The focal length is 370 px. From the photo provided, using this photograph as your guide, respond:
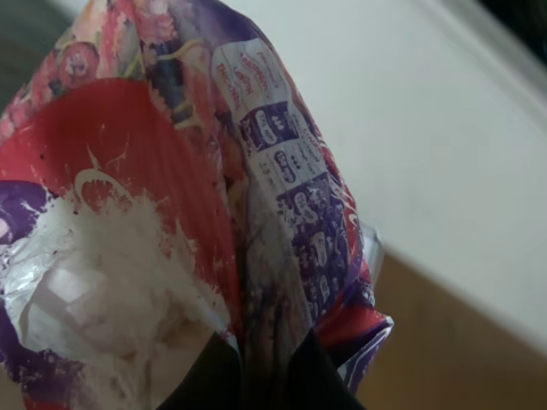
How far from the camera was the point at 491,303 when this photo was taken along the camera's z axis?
827 mm

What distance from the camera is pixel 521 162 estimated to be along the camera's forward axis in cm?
50.2

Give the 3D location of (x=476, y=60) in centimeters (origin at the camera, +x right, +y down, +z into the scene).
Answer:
(22.6, -16.0, 41.6)

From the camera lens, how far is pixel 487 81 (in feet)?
1.40

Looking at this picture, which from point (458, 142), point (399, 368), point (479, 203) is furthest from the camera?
point (399, 368)

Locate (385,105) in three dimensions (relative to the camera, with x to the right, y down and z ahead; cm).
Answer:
(14.4, -12.8, 48.0)

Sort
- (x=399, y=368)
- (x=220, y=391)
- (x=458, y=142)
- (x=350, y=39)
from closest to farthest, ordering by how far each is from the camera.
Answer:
1. (x=220, y=391)
2. (x=350, y=39)
3. (x=458, y=142)
4. (x=399, y=368)

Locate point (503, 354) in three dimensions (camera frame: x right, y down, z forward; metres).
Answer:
(0.498, 0.326, 0.812)

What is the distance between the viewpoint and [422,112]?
47.6cm

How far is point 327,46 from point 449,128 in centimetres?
19.3

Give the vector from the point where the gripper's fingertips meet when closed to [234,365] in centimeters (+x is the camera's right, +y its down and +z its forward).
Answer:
(-0.3, -0.4, -2.5)

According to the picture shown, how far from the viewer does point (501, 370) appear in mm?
792

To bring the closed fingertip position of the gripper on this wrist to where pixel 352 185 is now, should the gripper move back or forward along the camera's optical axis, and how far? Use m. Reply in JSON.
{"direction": "forward", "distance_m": 0.524}

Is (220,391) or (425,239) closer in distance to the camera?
(220,391)

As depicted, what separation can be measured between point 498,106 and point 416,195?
0.19 m

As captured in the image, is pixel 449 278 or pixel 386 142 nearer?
pixel 386 142

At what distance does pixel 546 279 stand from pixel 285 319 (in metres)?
0.81

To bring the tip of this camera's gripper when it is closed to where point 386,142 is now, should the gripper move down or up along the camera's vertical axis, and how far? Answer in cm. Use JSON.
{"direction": "up", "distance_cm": 12.2}

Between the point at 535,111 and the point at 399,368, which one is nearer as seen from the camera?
the point at 535,111

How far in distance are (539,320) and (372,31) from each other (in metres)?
0.79

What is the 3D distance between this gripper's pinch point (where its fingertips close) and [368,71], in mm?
420

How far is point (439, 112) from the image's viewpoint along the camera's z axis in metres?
0.47

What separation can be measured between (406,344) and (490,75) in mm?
475

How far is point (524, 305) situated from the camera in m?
0.80

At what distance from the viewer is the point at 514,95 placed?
17.23 inches

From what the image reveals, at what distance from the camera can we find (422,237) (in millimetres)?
691

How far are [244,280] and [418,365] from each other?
27.96 inches
